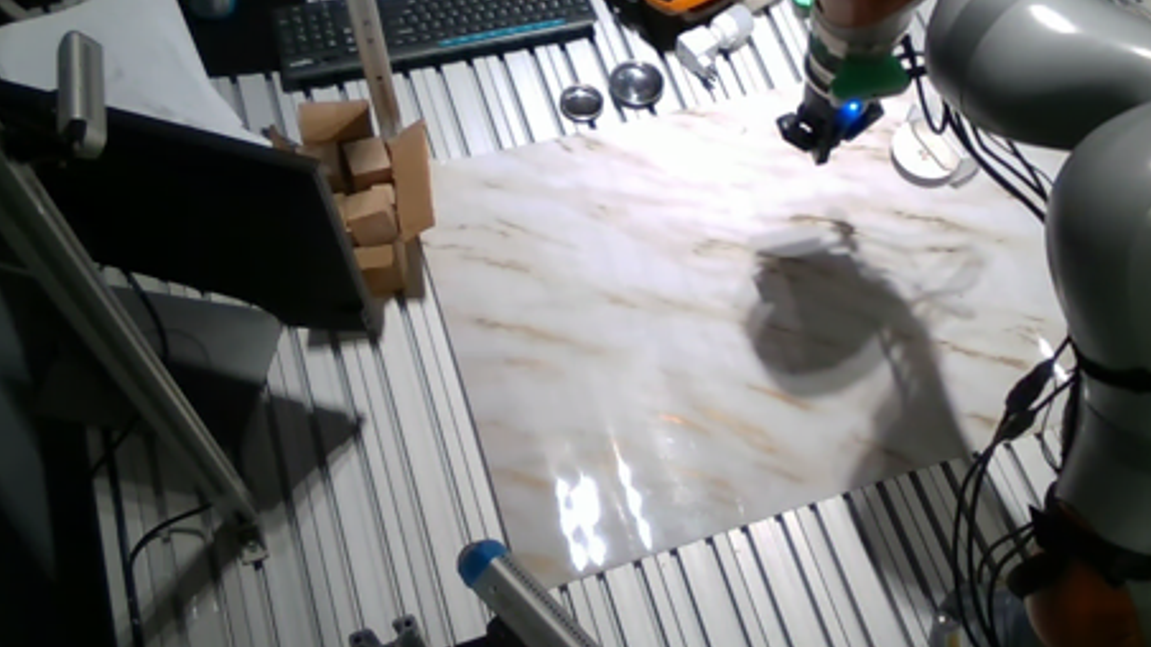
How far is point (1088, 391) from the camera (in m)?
0.908
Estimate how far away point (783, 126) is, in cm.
129.8
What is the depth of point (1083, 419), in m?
0.931
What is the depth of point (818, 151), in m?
1.360
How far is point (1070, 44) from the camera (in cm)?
86.4
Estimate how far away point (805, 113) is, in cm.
128.0
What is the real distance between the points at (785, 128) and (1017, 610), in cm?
58.3
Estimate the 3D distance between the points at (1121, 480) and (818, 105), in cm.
54.1
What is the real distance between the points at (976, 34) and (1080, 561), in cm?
42.9
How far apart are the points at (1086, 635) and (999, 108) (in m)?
0.434
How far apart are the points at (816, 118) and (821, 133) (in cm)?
2.7
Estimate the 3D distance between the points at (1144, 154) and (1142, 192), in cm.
2.9
